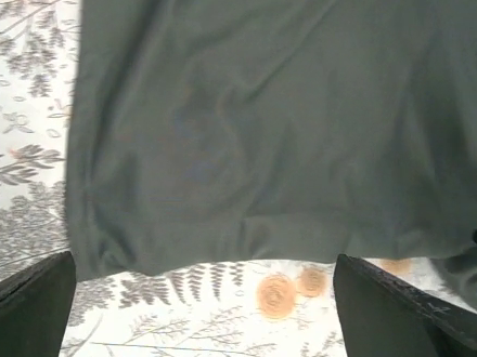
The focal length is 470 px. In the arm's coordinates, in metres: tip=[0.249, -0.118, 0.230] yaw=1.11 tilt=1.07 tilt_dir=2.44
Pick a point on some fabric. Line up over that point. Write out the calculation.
Fabric: at (236, 52)
Spot straight below the gripper: (89, 271)
Error right in the picture: about 0.119 m
Error up in the picture: about 0.194 m
Picture right, in the arm's axes = (cos(yaw), sin(yaw)) = (cos(1.11), sin(1.11)) = (0.445, 0.896)
Picture up, in the arm's axes = (-sin(yaw), cos(yaw)) = (-0.896, 0.445)
Move = error right * picture right + error up * picture up = 0.119 * (0.445, 0.896) + 0.194 * (-0.896, 0.445) = (-0.121, 0.193) m
Target = tip + move = (0.249, -0.118) + (-0.121, 0.193) = (0.128, 0.075) m
Length of the move = sqrt((-0.121)^2 + 0.193^2) = 0.228 m
Lined up to begin with (within 0.02 m)? 0.228 >= 0.02, so no
